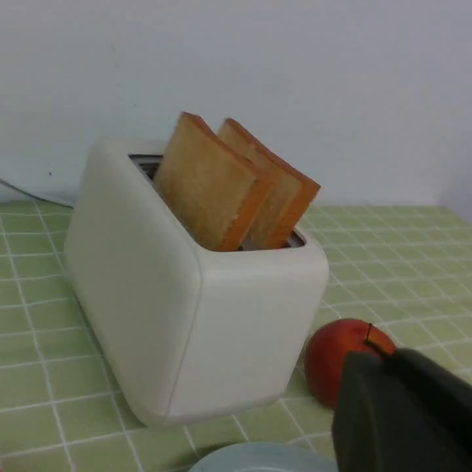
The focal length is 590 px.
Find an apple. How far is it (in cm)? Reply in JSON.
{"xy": [340, 336], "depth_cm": 51.4}
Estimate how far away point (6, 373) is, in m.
0.486
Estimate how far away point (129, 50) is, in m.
0.673
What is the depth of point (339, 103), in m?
0.829
